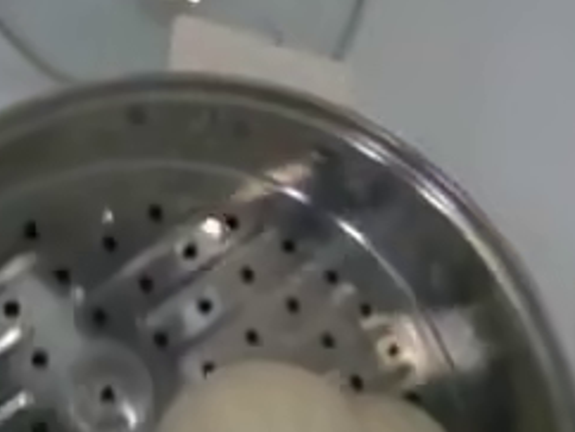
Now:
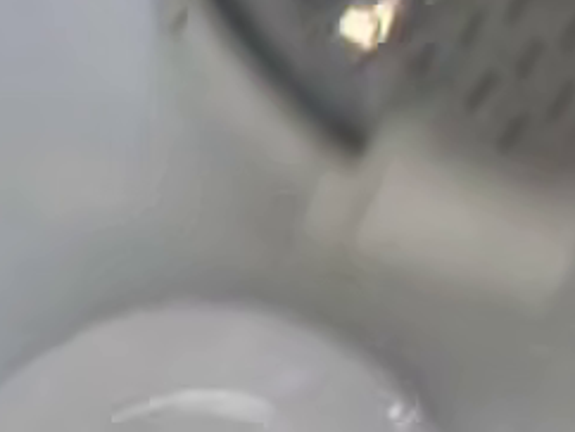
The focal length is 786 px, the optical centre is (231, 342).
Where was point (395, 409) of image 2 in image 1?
out of view
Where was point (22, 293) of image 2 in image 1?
out of view
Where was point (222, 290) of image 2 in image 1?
out of view
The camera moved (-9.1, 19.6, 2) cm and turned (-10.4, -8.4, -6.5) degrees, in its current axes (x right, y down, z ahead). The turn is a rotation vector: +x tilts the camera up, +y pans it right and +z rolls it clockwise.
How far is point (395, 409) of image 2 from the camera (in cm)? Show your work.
In image 1: out of view, so can't triangulate
Depth ≈ 47.2 cm
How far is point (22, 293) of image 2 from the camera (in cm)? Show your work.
In image 1: out of view, so can't triangulate
Depth ≈ 43.9 cm
